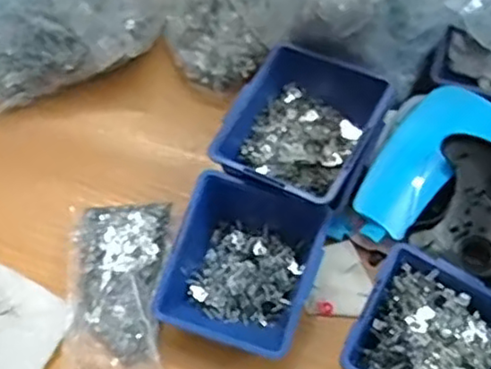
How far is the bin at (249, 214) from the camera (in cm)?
58.2
